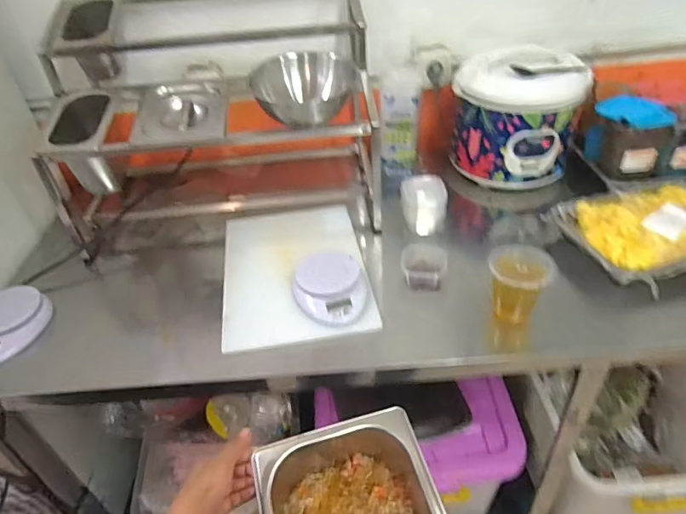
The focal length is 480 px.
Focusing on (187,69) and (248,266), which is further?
(187,69)

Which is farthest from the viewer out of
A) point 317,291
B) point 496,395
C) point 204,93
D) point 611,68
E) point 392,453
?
point 611,68

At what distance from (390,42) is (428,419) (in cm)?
80.4

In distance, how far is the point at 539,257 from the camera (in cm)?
73.3

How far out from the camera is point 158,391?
1.062 m

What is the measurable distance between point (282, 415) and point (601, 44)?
111.7 cm

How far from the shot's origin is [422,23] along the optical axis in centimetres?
105.6

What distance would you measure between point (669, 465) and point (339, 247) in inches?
35.40

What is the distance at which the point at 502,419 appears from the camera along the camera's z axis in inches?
38.51

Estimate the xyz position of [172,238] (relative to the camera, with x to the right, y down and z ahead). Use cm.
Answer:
(-38.1, -4.1, 108.0)

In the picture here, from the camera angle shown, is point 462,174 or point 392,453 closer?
point 392,453

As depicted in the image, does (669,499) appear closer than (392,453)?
No

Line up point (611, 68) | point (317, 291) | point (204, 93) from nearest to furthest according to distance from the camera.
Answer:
point (317, 291) → point (204, 93) → point (611, 68)

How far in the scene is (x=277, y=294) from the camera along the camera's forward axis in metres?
0.821

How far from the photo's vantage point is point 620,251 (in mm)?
813

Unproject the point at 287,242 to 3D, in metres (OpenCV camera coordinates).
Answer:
(-0.105, -0.027, 0.915)

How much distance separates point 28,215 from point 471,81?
91.3 centimetres

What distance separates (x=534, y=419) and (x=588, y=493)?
210mm

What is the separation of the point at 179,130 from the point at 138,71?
0.343 m

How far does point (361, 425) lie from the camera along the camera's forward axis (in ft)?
1.643

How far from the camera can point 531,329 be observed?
77.1 centimetres

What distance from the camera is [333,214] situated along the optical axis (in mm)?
981

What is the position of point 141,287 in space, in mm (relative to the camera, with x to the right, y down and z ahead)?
(-437, 66, 1051)
